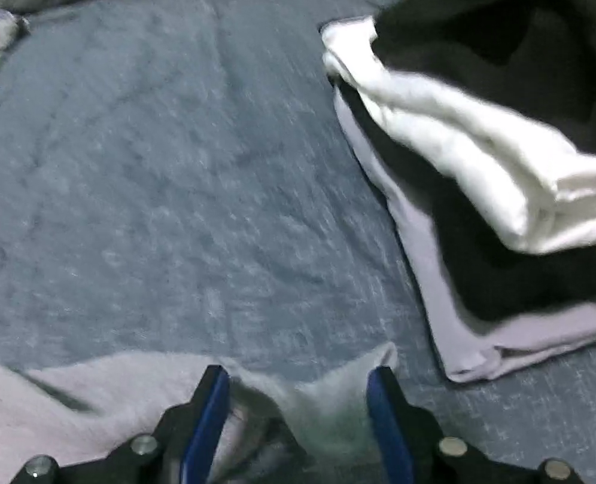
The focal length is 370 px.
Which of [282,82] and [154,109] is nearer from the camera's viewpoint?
[154,109]

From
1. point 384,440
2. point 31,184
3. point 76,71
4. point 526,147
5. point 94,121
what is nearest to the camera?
point 384,440

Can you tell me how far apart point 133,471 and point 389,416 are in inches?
2.53

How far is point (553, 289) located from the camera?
0.578 ft

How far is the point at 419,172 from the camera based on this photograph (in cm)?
24.6

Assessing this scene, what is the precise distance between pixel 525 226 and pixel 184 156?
290mm

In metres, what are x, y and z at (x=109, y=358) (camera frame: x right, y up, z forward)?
(-0.124, -0.074, 0.208)

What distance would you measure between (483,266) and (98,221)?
28.7 cm

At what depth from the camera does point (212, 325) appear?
0.777ft

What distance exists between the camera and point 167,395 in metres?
0.198

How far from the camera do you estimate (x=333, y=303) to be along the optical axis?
0.259 metres

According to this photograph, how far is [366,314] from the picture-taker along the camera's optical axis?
25.8cm

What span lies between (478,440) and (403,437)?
0.625ft

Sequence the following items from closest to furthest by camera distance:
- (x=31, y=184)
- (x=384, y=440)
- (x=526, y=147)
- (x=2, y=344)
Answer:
1. (x=384, y=440)
2. (x=526, y=147)
3. (x=2, y=344)
4. (x=31, y=184)

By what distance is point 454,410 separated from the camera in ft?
0.722

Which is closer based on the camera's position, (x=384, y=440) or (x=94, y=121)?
(x=384, y=440)

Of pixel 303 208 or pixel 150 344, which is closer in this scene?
pixel 150 344

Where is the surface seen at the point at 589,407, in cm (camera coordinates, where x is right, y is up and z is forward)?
(26.4, -14.0, 22.5)

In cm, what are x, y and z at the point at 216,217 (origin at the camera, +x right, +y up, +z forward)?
(-6.5, 2.0, 29.2)

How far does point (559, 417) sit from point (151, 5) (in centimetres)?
86.3

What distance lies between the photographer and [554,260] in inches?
6.62

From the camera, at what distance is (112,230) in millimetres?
271
